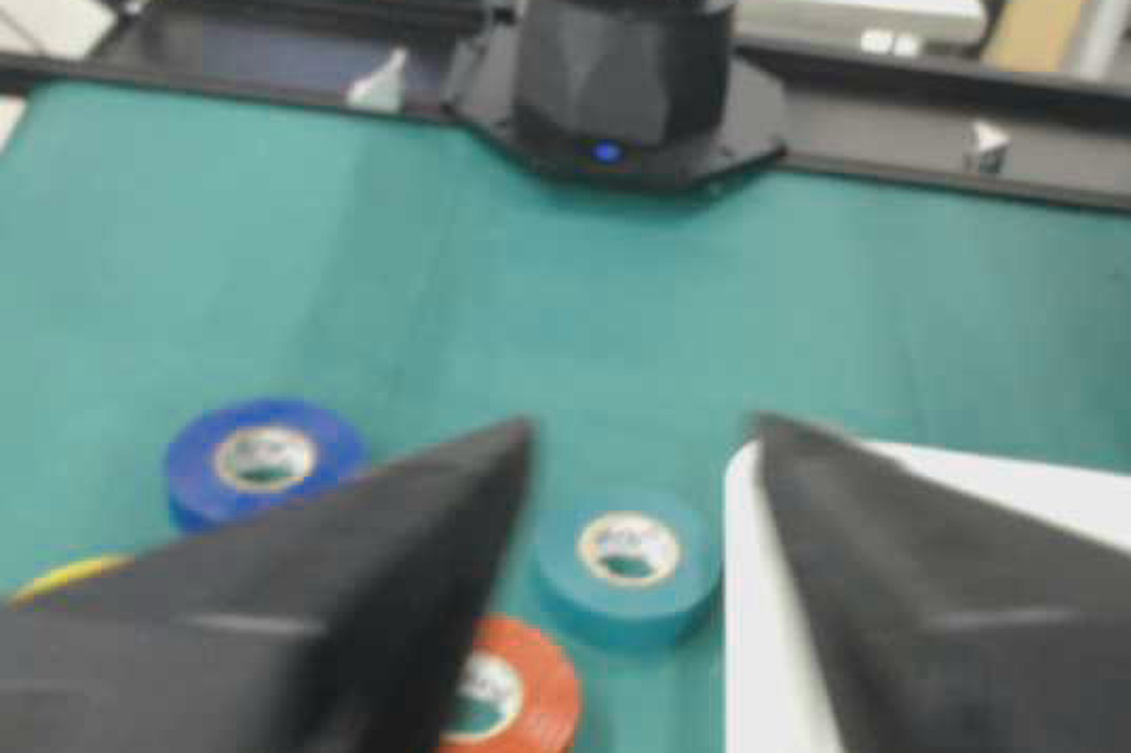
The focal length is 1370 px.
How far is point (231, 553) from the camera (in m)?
0.106
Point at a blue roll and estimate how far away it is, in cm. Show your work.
Location: (250, 458)
Opposite edges: (167, 484), (350, 426)
Size in pixels = √((350 - 167)² + (484 - 426)²) = 192 px
Real size ≈ 7.1 cm
Distance = focal length × real size / size in pixels = 1370 × 7.1 / 192 = 50.7 cm
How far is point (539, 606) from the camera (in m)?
0.493
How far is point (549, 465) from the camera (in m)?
0.555
